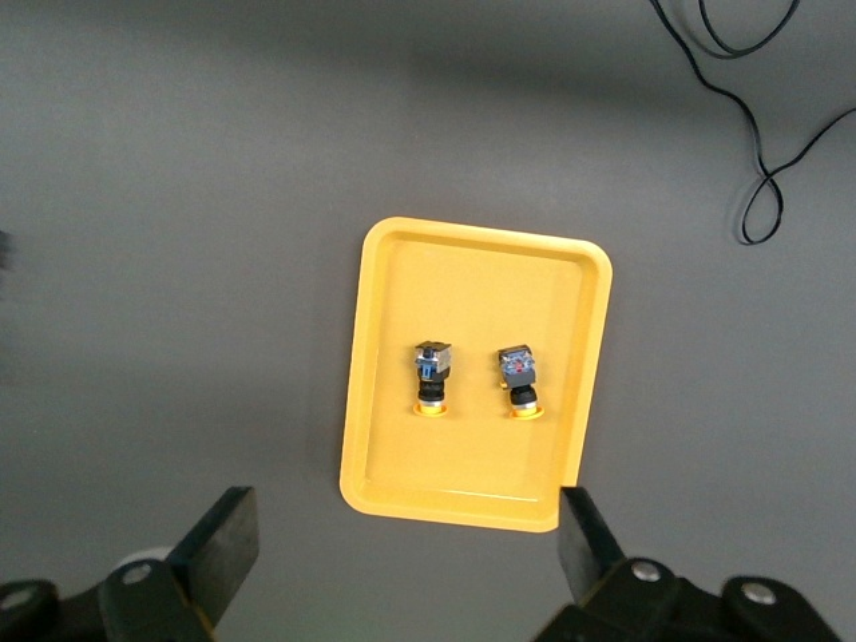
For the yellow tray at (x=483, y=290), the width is 26 centimeters.
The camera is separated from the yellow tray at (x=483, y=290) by 58 centimeters.
